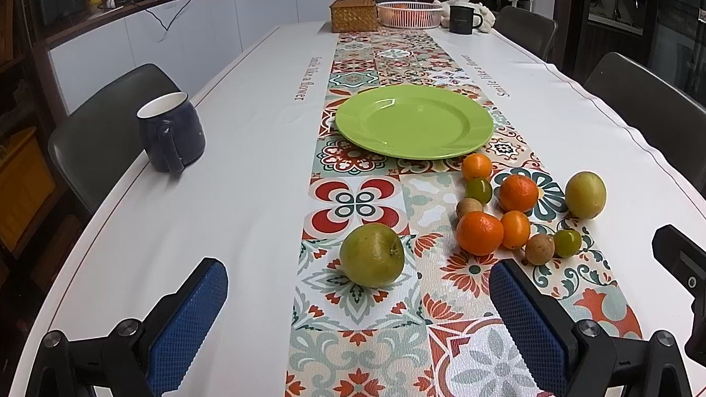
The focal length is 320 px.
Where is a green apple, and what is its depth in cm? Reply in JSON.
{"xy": [371, 254], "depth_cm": 21.9}
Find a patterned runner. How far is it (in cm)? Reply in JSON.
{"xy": [412, 387], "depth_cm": 17.2}
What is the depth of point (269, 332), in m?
0.210
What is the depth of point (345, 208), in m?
0.319
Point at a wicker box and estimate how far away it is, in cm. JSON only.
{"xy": [349, 14], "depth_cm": 98.5}
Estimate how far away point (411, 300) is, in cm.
23.1
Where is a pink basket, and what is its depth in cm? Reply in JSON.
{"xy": [394, 14], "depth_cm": 103.9}
